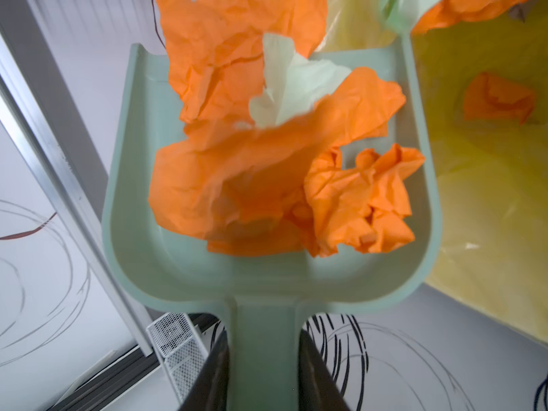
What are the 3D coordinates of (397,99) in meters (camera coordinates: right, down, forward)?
(0.057, -0.046, 0.109)

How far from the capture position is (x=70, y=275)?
0.28 m

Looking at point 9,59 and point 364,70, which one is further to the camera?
point 9,59

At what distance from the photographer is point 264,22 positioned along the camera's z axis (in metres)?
0.11

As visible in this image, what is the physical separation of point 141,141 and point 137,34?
22.2 cm

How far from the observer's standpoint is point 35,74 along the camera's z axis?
0.21m

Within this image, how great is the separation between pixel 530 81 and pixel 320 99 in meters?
0.27

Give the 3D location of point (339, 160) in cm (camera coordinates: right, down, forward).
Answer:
(2.8, -1.8, 10.2)

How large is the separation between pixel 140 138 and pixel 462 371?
0.48 metres

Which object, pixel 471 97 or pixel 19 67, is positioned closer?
pixel 19 67

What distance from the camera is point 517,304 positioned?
9.8 cm

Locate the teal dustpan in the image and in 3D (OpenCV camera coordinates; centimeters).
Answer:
(139, 214), at (-6.8, 0.4, 11.3)

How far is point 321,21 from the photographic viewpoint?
112 millimetres

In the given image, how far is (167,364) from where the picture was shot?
32.7 centimetres

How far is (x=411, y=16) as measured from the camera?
11.3cm

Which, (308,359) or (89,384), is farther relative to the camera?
(89,384)

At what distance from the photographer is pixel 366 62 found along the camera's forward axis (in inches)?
4.95

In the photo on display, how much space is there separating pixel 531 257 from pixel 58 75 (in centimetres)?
38.0
